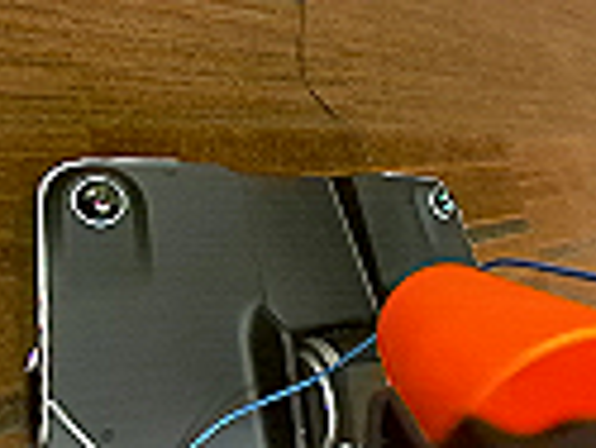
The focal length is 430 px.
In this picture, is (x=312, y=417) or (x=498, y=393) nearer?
(x=498, y=393)

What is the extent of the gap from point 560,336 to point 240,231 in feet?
1.468

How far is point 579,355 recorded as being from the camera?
0.149 metres

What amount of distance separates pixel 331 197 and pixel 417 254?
167 mm

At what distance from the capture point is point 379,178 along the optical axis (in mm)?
717

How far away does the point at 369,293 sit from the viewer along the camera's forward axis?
25.10 inches

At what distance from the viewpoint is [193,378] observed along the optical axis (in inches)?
18.01

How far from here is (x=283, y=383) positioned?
0.459 metres

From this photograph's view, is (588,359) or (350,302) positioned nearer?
(588,359)

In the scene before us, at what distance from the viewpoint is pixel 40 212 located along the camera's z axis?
453 millimetres

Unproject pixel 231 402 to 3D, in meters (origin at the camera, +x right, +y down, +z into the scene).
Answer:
(-0.070, 0.189, 0.462)

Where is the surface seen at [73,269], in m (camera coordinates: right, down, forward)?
(-0.225, 0.046, 0.453)

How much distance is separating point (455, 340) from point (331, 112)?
30.88 inches

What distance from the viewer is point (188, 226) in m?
0.519

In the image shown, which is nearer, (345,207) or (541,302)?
(541,302)

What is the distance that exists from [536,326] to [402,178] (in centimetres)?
63.0

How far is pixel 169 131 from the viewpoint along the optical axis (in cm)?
77.8
